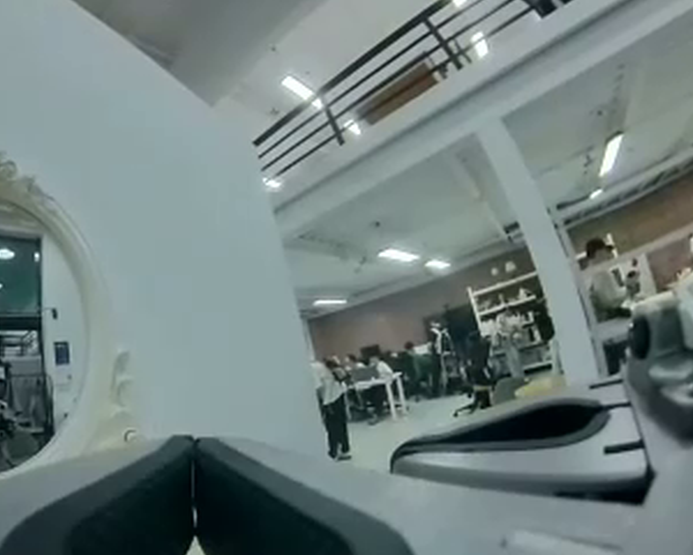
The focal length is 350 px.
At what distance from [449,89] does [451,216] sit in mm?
2408

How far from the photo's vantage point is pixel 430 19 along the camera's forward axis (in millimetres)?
3209

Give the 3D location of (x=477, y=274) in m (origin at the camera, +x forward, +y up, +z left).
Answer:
(6.743, 0.057, -2.370)

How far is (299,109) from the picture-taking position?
3.90m

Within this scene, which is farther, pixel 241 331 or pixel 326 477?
pixel 241 331

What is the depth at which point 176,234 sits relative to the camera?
90.8 centimetres

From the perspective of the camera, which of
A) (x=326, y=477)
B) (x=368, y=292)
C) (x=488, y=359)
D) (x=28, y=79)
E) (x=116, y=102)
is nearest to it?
(x=326, y=477)

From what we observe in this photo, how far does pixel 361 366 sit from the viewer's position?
5.72m

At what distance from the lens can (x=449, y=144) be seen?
2990mm

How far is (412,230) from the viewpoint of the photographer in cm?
525.9

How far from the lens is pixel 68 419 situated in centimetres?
48.8

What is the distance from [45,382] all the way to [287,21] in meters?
5.22

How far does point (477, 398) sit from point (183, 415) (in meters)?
3.90

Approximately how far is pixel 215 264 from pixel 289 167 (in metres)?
3.11

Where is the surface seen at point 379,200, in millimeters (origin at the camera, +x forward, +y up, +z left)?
(4045, 852, -391)

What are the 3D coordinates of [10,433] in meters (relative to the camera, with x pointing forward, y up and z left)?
(0.403, -0.311, 0.579)

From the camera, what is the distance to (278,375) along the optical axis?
43.90 inches

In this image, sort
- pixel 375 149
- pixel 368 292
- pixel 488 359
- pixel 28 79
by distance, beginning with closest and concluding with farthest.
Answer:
pixel 28 79
pixel 375 149
pixel 488 359
pixel 368 292

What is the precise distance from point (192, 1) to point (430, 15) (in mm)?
3013

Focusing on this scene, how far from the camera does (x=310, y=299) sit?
17.640 feet

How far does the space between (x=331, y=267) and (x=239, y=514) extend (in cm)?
498.7

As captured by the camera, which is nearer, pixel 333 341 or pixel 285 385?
pixel 285 385

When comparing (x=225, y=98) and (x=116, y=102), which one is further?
(x=225, y=98)
